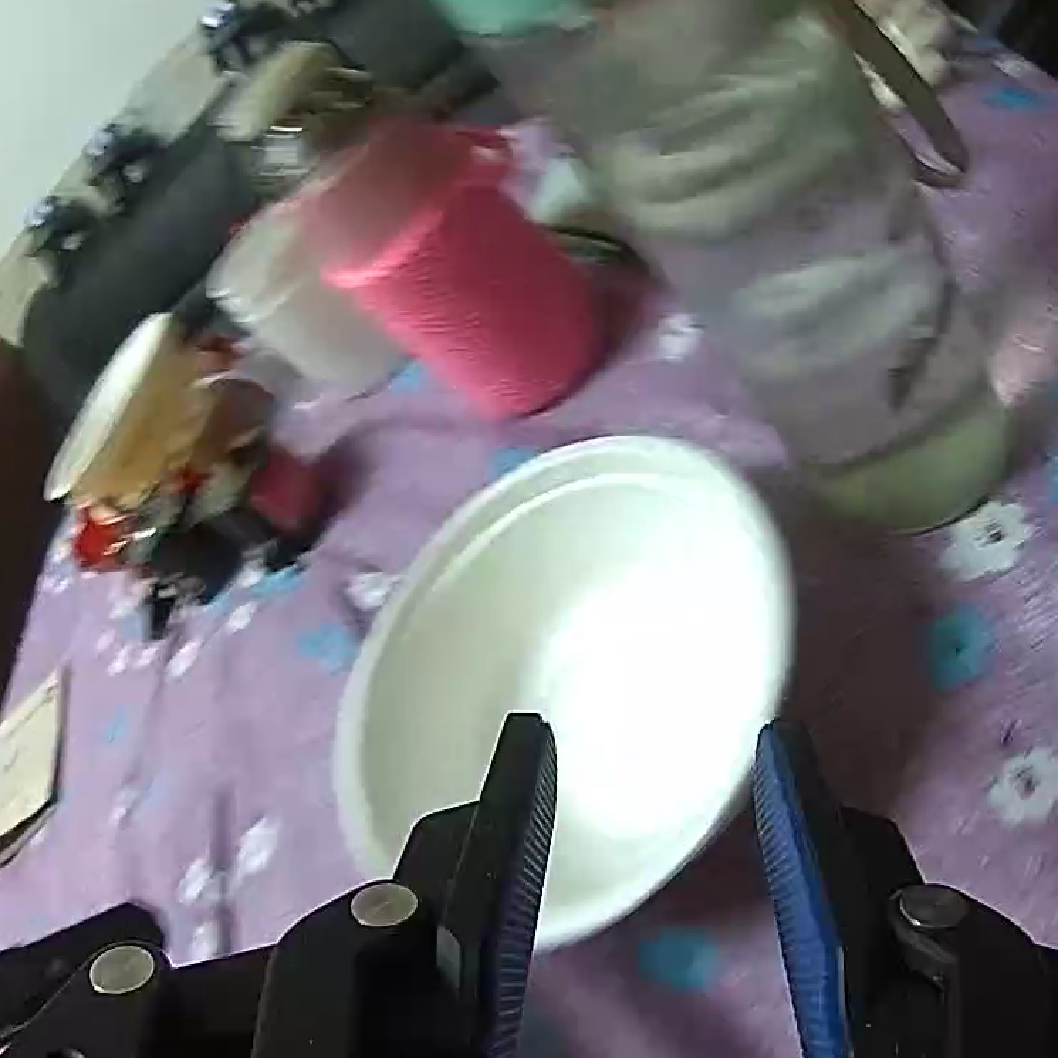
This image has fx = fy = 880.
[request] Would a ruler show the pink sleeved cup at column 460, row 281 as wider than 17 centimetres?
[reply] No.
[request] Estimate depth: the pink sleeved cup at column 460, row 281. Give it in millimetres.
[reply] About 312 millimetres.
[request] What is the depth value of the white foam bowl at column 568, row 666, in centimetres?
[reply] About 27.3 centimetres.
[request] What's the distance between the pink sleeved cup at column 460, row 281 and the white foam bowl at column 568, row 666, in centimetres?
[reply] About 14.8 centimetres.
